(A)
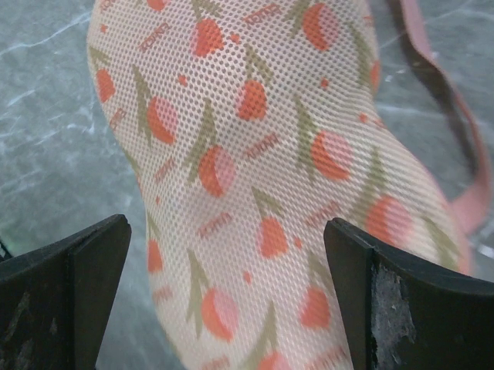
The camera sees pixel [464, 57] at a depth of 217 millimetres.
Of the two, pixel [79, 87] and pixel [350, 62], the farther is pixel [79, 87].
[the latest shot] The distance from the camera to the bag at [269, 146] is 191 millimetres.
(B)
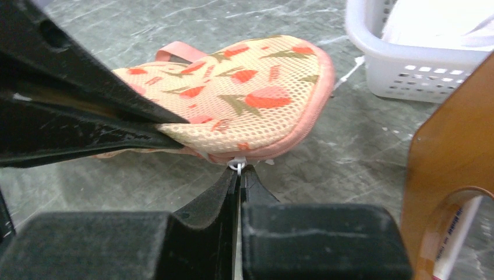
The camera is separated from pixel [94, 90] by 90 millimetres.
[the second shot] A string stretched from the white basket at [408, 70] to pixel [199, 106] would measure 165 millimetres.
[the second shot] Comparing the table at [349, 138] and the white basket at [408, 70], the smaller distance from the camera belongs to the white basket.
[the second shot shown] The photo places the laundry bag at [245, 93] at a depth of 154 millimetres.
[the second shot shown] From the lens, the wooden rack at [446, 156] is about 165 millimetres away.
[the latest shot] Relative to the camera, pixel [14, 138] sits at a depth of 69 millimetres.
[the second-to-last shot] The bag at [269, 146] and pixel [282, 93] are 30 millimetres apart.
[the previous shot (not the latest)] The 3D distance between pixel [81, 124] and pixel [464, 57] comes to 276 millimetres.
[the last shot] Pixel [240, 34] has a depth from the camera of 344 millimetres.
